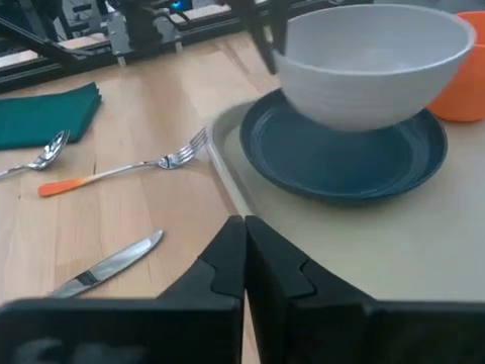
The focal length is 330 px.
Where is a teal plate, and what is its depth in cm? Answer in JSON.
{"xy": [348, 153], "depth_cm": 34.1}
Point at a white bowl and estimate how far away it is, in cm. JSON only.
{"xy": [372, 62], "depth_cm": 31.6}
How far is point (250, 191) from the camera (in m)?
0.333
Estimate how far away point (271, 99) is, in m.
0.387
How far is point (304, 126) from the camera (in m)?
0.371
